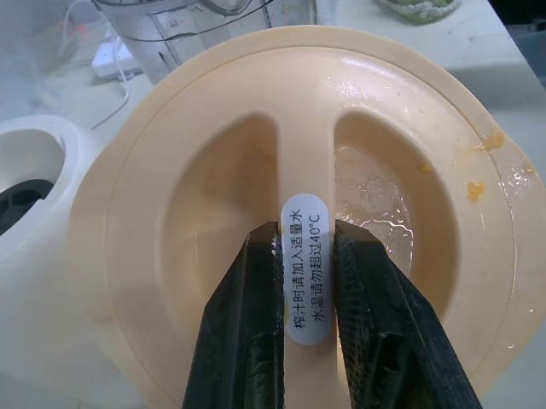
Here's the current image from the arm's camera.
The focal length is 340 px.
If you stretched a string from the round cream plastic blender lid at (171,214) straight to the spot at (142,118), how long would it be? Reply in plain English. roughly 31 millimeters
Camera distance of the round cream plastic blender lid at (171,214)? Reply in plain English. Its depth is about 99 millimeters.
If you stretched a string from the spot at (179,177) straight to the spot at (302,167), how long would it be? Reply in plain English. They're about 36 millimeters apart.
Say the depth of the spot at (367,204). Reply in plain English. I'd say 115 millimeters.
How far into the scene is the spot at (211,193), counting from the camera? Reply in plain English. Roughly 109 millimeters.
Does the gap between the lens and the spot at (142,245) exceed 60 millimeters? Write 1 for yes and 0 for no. 1
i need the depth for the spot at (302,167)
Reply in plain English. That's 91 millimeters.
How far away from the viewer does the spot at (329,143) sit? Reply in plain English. Depth: 93 millimeters.
